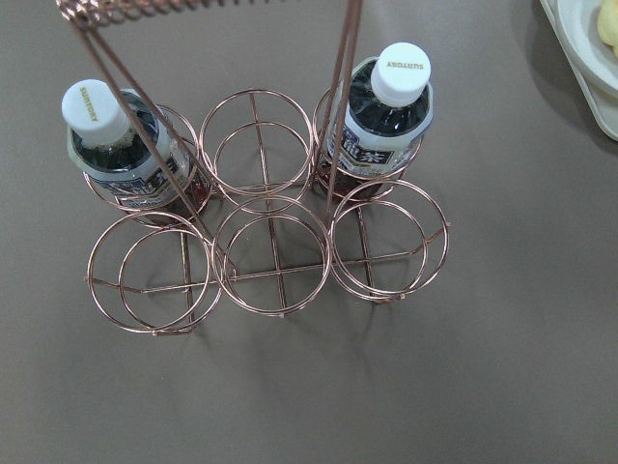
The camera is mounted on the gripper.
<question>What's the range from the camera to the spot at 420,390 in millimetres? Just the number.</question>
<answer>414</answer>
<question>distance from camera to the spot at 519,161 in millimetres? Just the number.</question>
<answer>465</answer>
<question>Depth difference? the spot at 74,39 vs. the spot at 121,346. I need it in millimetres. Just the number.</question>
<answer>66</answer>
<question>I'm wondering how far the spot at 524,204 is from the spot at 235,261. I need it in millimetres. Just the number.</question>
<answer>297</answer>
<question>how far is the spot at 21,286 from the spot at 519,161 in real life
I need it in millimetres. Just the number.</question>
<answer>507</answer>
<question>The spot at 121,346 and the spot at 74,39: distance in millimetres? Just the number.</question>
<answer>330</answer>
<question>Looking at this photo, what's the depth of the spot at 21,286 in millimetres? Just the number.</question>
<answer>424</answer>
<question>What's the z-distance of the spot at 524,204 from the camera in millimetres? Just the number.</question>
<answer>456</answer>
